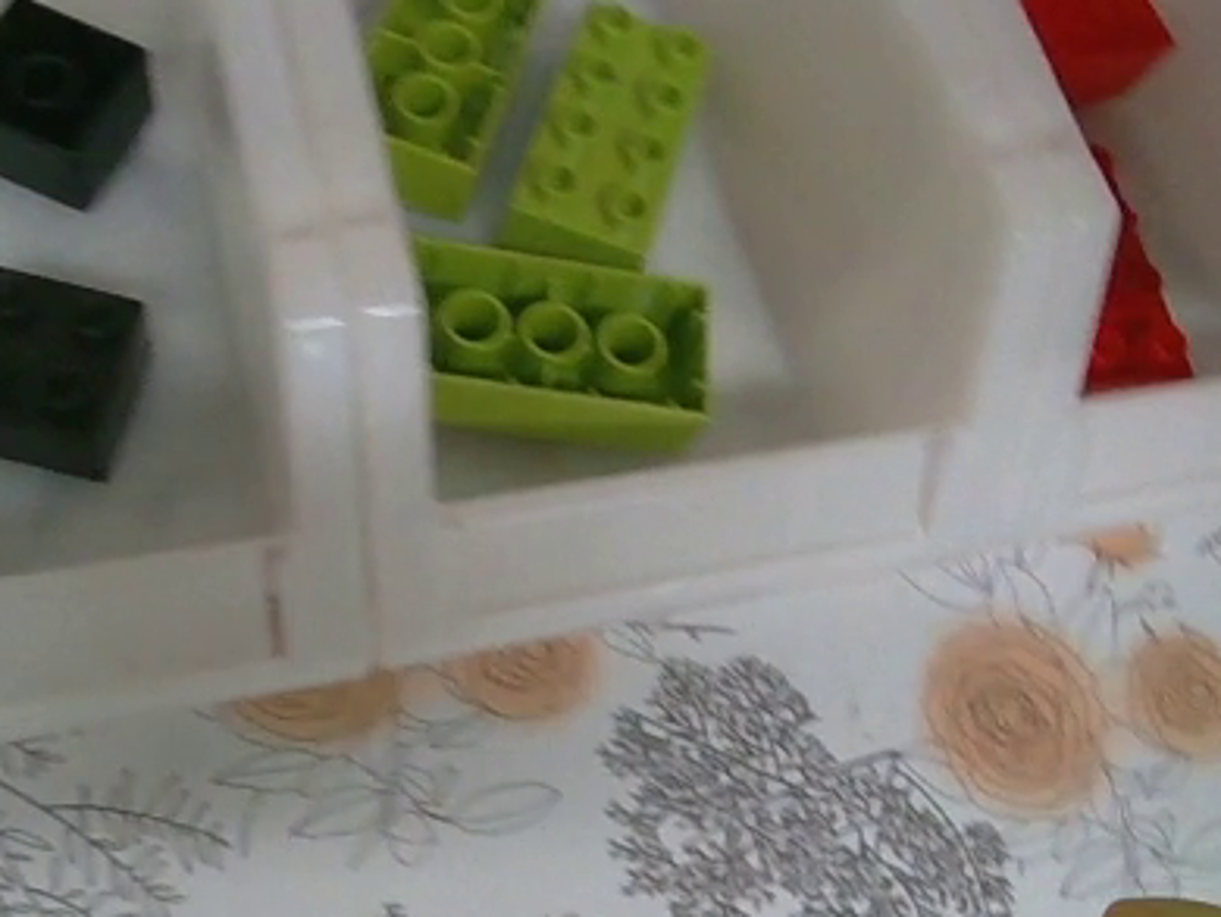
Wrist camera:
[request] Determine whether the lime green brick at (590, 195) is wider than 0.07m.
[reply] No.
[request] Work out whether the red lego at (1100, 26) or the lime green brick at (590, 195) is the more distant one.
[reply] The red lego.
